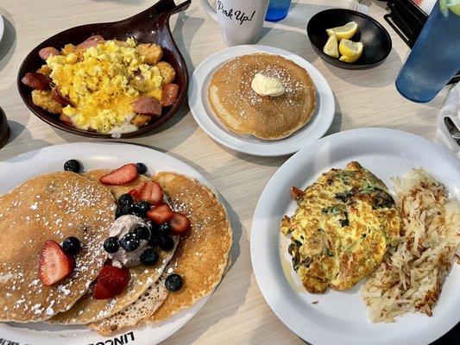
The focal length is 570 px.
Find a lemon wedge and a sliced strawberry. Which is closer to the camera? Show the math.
Lemon wedge: at (343, 30), depth: about 82.4 cm
Sliced strawberry: at (54, 263), depth: about 58.6 cm
Compare the depths: 58.6 < 82.4
Closer to the camera: sliced strawberry
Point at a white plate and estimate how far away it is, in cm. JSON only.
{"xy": [252, 141], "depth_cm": 71.5}
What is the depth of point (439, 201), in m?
0.673
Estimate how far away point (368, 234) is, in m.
0.629
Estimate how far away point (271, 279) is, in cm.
61.3
